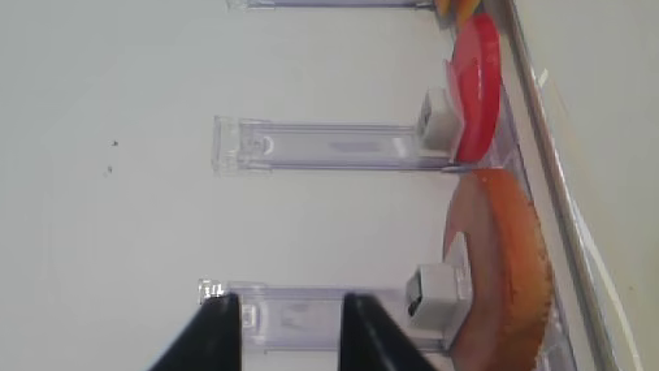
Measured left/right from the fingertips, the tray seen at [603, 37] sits 21 cm to the right.
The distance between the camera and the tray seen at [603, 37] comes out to 41 cm.
